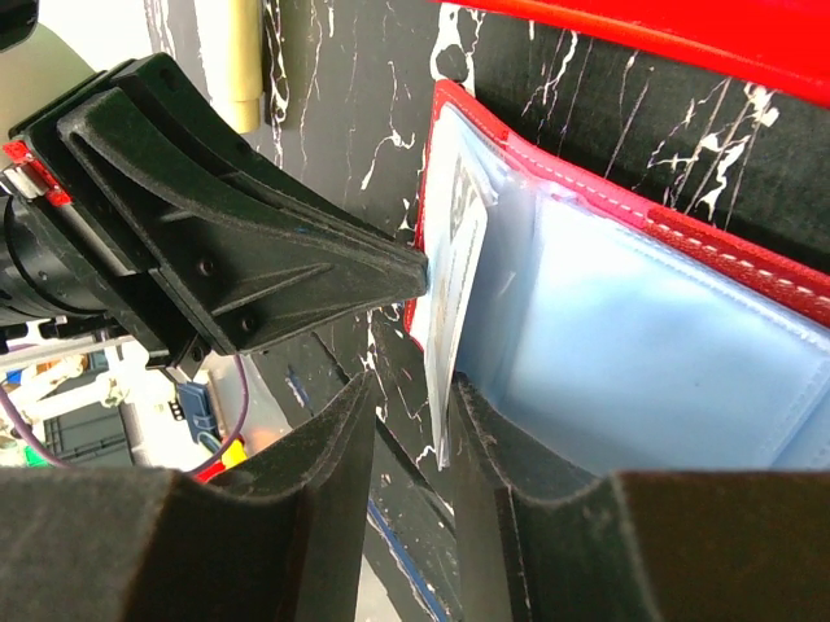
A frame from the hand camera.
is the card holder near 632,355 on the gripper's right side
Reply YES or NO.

YES

